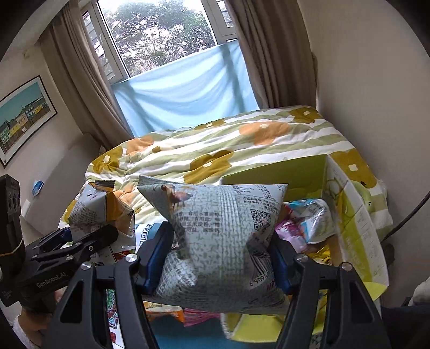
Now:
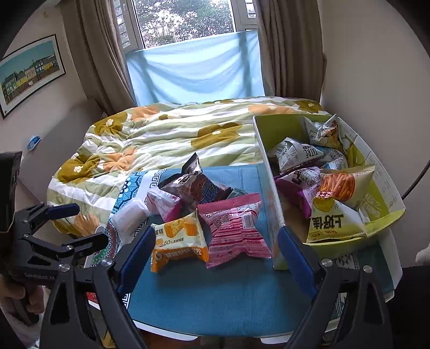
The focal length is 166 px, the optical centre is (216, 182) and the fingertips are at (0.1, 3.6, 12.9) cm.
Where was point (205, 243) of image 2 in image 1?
[181, 308]
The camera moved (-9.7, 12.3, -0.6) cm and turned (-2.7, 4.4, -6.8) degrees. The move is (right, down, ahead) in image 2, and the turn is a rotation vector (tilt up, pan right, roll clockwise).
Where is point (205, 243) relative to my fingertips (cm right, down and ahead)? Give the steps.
In image 1: (181, 308)
Lens distortion: too large to triangulate
Depth by eye ≈ 26.2 cm
Right of the camera ≈ -1.8 cm
Down from the camera ≈ 10.1 cm
From the fingertips = (right, down, depth) - fingertips = (-1.8, 10.1, 26.2) - (0.1, 3.6, 12.9) = (-1.9, 6.5, 13.3) cm
Would closing now pinch that exact spot? no
